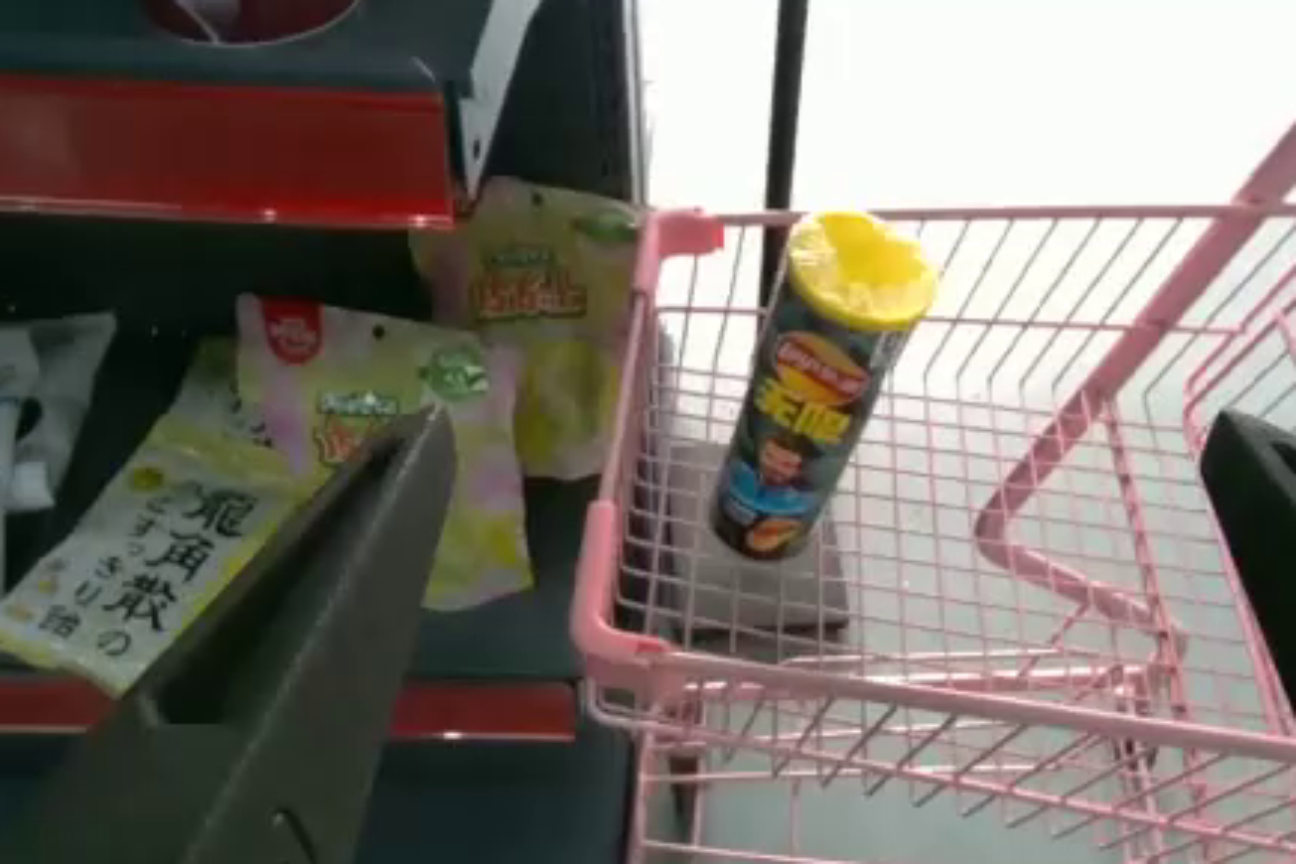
**Looking at the gripper camera image, is the yellow lid at (856, 263) narrower than 3 centimetres?**
Nope.

**Which lateral direction should the yellow lid at (856, 263) be displaced in so that it is horizontally centred in the frame, the camera remaining stationary?**
Left.

